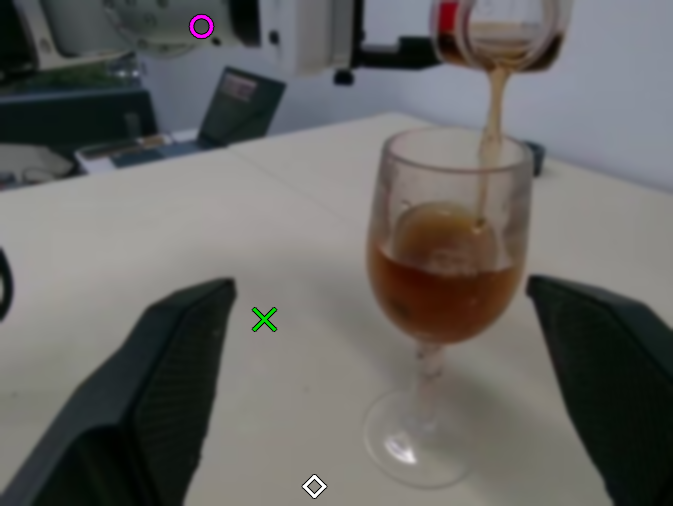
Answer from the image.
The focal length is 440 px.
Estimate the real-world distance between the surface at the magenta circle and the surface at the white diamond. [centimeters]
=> 26.0
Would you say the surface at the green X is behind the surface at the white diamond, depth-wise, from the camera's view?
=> yes
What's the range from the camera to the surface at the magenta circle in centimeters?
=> 24.4
